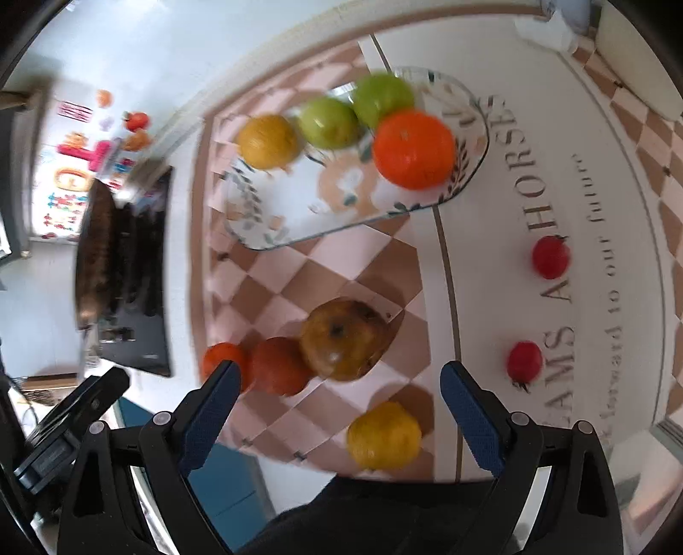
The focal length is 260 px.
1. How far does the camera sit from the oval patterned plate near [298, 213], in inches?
It's 9.8 inches away.
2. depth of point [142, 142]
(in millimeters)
It's roughly 380 millimeters from the lens.
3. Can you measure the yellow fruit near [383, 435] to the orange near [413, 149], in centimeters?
Best guess: 19.5 centimeters.
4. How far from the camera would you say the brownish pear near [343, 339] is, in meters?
That's 0.165 meters.
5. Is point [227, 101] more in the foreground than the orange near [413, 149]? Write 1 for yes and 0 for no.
0
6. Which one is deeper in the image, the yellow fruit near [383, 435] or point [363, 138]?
Point [363, 138] is more distant.
